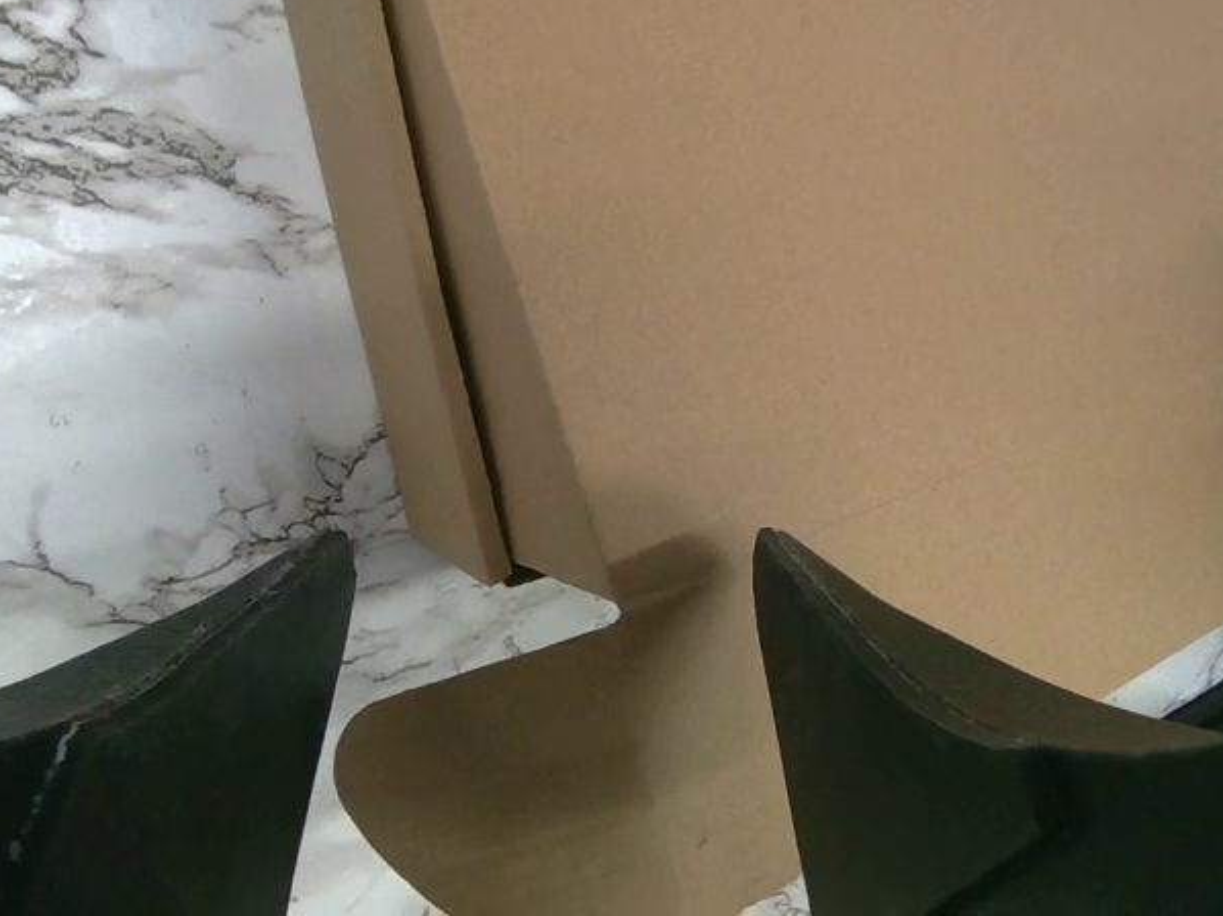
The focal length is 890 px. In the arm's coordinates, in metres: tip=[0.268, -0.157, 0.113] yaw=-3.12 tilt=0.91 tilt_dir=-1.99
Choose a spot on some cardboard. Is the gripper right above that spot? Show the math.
Cardboard: pixel (882, 266)
Where the gripper would land: (482, 521)
Offset right in the image ≈ 0.076 m
Offset up in the image ≈ 0.050 m
Image right, in the arm's axes = (cos(yaw), sin(yaw)) = (cos(-3.12), sin(-3.12)) = (-1.000, -0.022)
Image up, in the arm's axes = (-sin(yaw), cos(yaw)) = (0.022, -1.000)
Move = offset right × image right + offset up × image up = 0.076 × (-1.000, -0.022) + 0.050 × (0.022, -1.000) = (-0.075, -0.052) m
Goal = tip + move = (0.268, -0.157) + (-0.075, -0.052) = (0.193, -0.209) m
Distance to move = √((-0.075)² + (-0.052)²) = 0.091 m
Lined up (within 0.02 m)? 0.091 ≥ 0.02, so no
